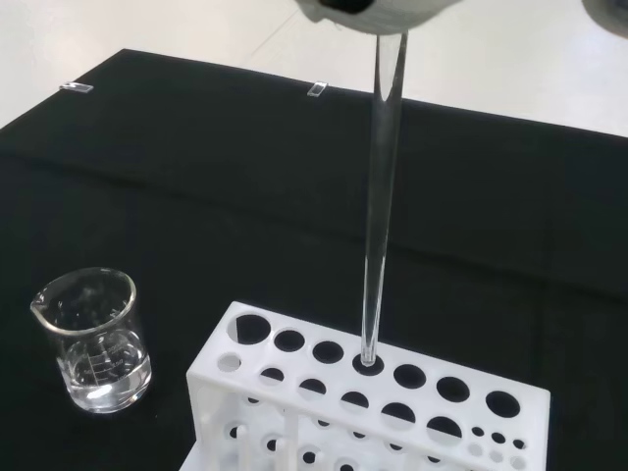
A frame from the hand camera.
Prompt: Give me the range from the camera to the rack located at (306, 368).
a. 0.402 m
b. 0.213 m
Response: a. 0.402 m

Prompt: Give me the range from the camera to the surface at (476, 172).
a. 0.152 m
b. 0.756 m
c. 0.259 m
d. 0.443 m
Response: b. 0.756 m

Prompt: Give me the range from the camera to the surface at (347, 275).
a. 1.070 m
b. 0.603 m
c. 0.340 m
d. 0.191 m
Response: b. 0.603 m

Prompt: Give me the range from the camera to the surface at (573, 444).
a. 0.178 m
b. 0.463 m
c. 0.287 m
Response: b. 0.463 m

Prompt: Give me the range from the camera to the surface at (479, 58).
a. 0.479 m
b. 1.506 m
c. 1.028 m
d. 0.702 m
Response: c. 1.028 m

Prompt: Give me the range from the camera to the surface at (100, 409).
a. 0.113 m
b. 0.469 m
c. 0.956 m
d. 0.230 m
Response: b. 0.469 m

